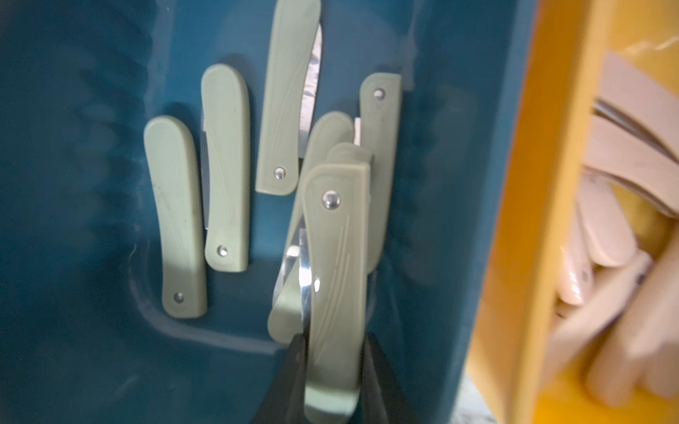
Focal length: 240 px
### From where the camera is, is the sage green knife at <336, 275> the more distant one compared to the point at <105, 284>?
No

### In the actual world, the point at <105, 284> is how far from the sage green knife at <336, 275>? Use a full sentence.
A straight line from the point at <105, 284> to the sage green knife at <336, 275> would be 12.3 cm long.

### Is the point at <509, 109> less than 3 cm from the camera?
No

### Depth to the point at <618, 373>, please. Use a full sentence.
The point at <618, 373> lies at roughly 12.7 cm from the camera.

